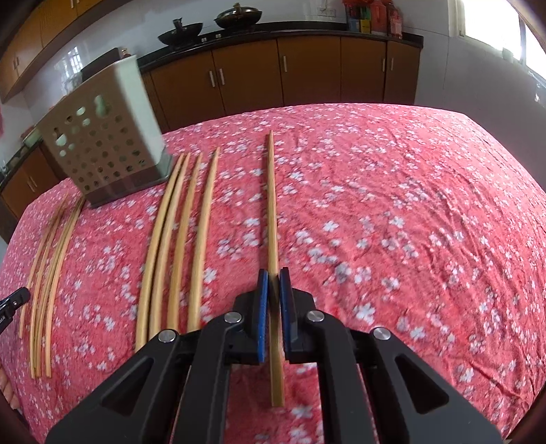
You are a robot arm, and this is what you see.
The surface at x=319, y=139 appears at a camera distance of 240 mm.
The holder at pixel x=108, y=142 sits 160 mm from the camera.
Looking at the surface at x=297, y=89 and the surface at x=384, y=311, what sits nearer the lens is the surface at x=384, y=311.
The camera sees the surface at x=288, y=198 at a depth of 179 mm.
